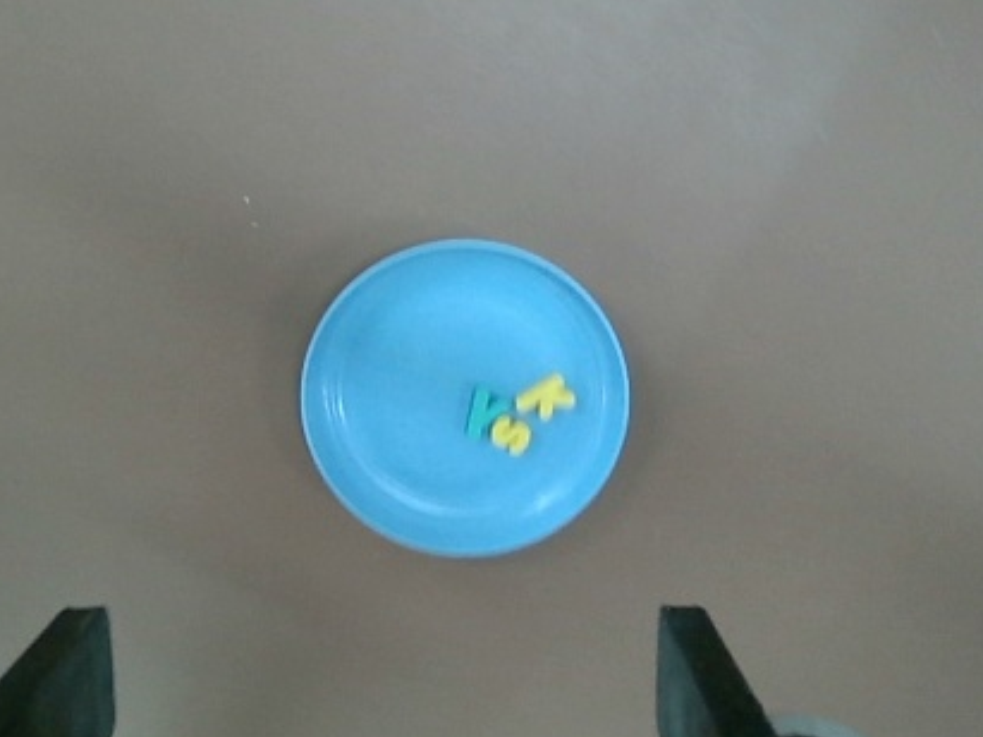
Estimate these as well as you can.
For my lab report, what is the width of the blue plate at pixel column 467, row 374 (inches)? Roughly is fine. 8
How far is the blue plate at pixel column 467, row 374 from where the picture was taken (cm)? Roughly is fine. 58
